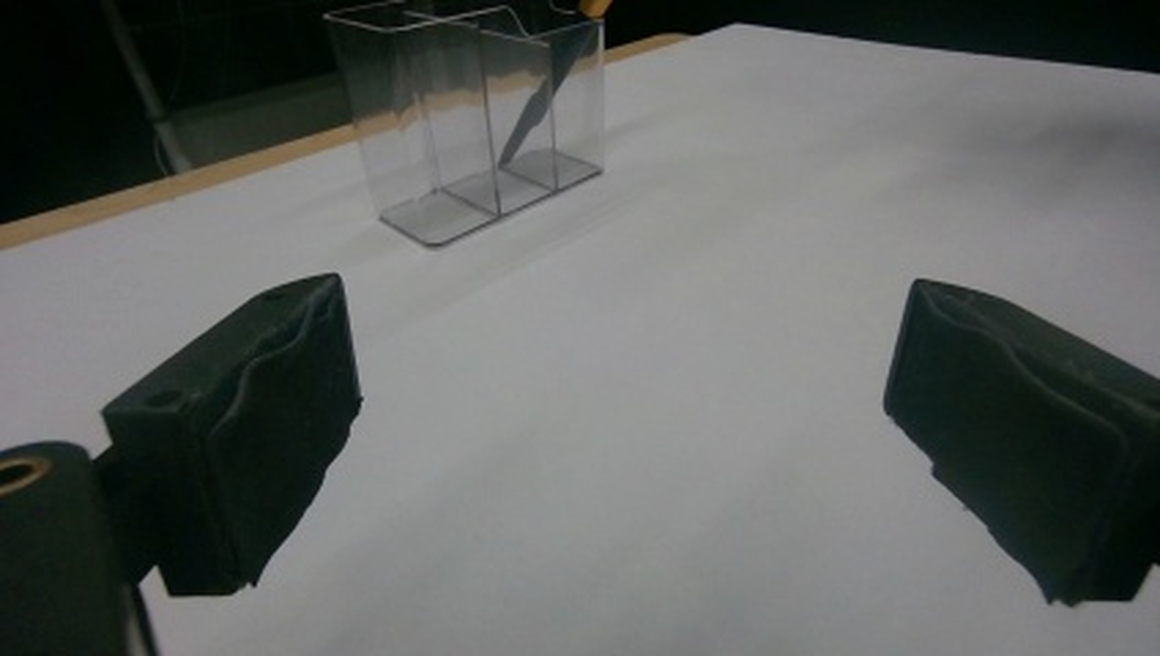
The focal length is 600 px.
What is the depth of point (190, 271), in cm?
29.2
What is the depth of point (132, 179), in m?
1.466
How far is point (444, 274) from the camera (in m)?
0.280
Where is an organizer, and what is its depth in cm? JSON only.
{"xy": [471, 77], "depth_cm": 27.0}
